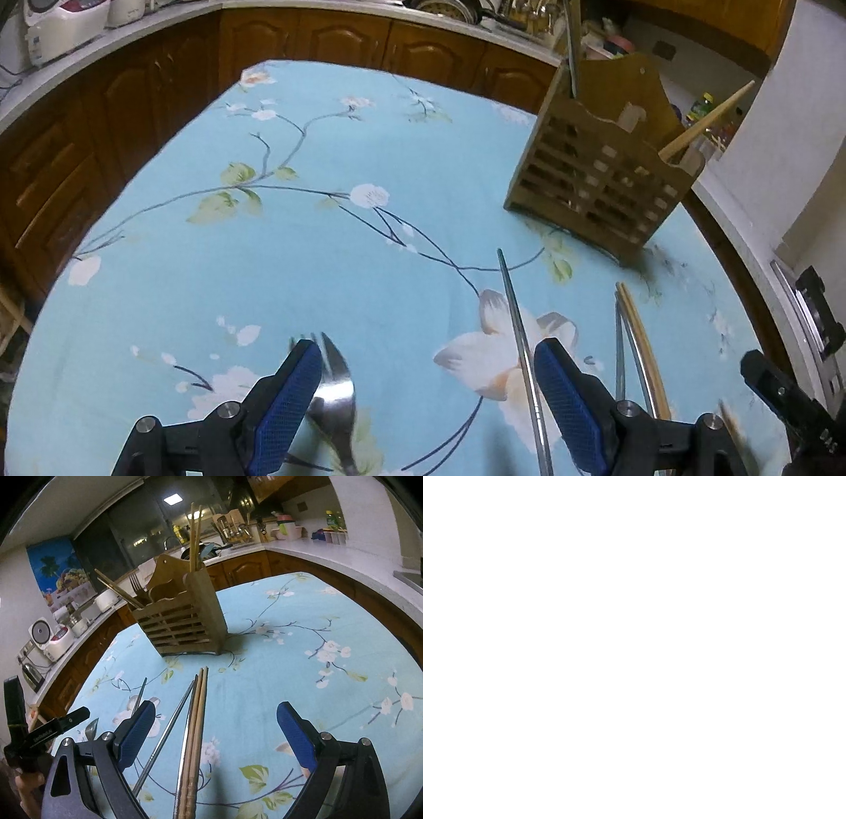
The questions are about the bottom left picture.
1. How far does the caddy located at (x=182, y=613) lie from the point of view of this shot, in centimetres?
22.2 cm.
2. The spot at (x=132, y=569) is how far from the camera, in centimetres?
164.2 cm.
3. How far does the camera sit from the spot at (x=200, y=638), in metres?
0.247 m.
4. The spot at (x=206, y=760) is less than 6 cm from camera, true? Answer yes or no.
No.
